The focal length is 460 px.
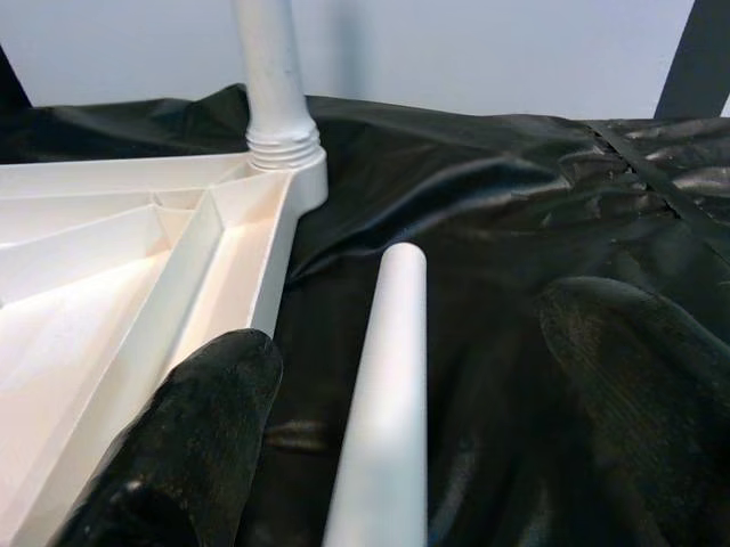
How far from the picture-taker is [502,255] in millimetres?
271

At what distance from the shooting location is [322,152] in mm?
310

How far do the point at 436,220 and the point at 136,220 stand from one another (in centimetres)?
18.6

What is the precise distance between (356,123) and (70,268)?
8.74 inches

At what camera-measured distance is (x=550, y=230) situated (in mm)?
283

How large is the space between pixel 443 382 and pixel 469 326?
0.124 feet

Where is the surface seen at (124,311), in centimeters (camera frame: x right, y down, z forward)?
(-13.9, 2.5, 26.5)

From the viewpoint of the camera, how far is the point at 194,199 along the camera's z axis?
11.49 inches

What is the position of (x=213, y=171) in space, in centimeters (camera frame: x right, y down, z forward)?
(-10.7, -6.8, 32.4)

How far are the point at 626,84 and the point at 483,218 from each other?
329 millimetres

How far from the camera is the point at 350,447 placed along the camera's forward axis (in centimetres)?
16.5

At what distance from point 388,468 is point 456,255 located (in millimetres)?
153

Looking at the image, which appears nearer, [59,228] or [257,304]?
[257,304]

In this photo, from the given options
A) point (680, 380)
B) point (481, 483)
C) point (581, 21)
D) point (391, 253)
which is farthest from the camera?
point (581, 21)

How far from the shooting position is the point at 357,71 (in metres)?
0.518

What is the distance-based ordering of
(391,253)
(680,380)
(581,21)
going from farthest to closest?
(581,21) > (391,253) > (680,380)

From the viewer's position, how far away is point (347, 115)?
37.3 centimetres

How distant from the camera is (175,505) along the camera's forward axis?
5.9cm

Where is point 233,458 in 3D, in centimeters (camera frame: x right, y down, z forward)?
(-2.2, 3.1, 7.5)

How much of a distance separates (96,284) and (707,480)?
0.985ft

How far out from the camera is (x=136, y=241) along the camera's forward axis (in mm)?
287

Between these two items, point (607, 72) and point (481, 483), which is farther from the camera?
point (607, 72)

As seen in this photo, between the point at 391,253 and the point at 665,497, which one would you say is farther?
the point at 391,253
